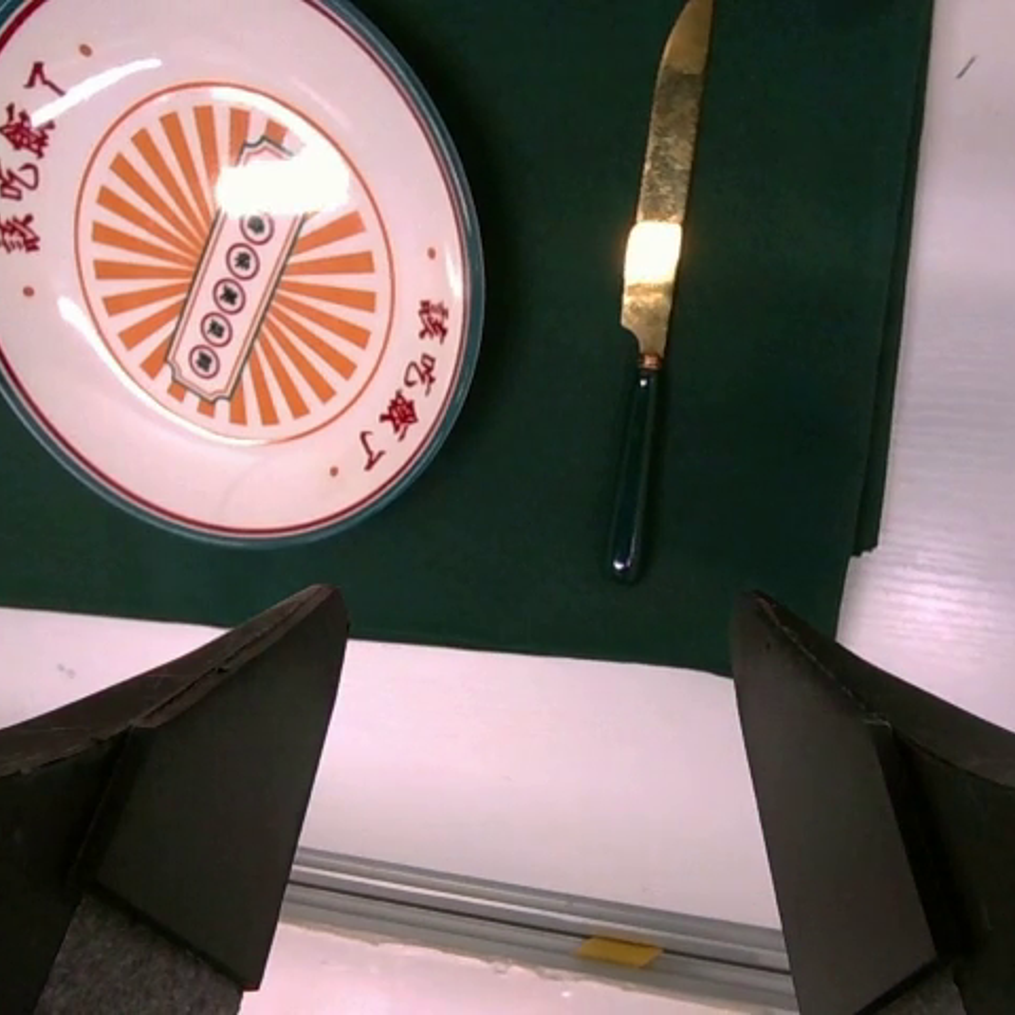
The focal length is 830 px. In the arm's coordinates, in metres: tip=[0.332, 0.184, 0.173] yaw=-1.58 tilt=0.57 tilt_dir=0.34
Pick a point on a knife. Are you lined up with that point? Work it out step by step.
Knife: pixel (654, 254)
Going straight down, the gripper lands at: (645, 417)
Gap right in the image ≈ 0.001 m
Gap up in the image ≈ 0.054 m
Image right, in the arm's axes = (cos(yaw), sin(yaw)) = (cos(-1.58), sin(-1.58)) = (-0.009, -1.000)
Image up, in the arm's axes = (-sin(yaw), cos(yaw)) = (1.000, -0.009)
Move = gap right * image right + gap up * image up = 0.001 * (-0.009, -1.000) + 0.054 * (1.000, -0.009) = (0.054, -0.001) m
Target = tip + move = (0.332, 0.184) + (0.054, -0.001) = (0.386, 0.183) m
Distance to move = sqrt(0.054^2 + (-0.001)^2) = 0.054 m
Lined up (within 0.02 m)? 0.054 >= 0.02, so no
